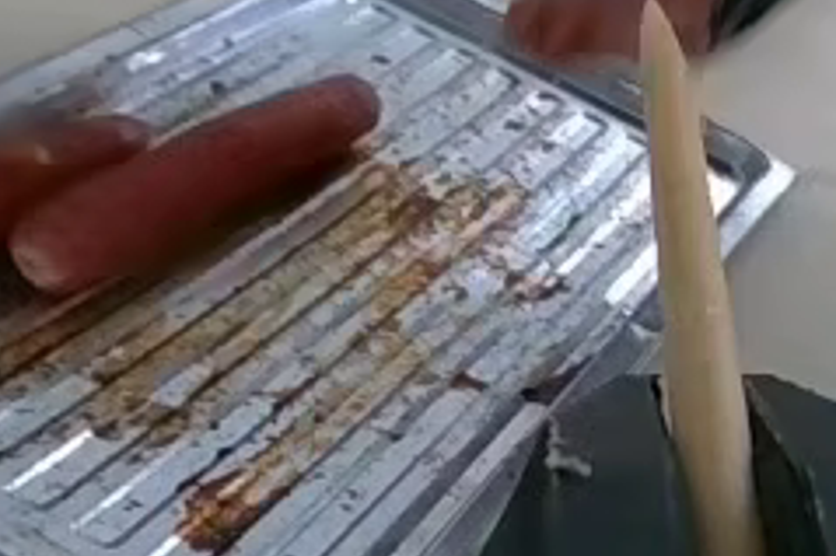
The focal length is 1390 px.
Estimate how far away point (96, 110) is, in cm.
29.2
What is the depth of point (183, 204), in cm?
25.3
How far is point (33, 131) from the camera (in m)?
0.266
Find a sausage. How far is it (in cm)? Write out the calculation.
Location: (131, 218)
Edge pixels: (175, 136), (216, 221)
Span in the image = sqrt((216 - 175)^2 + (221 - 136)^2) = 94 px
Real span: about 1.7 cm
Distance = focal length * real span / span in the image = 1390 * 1.7 / 94 = 25.1 cm
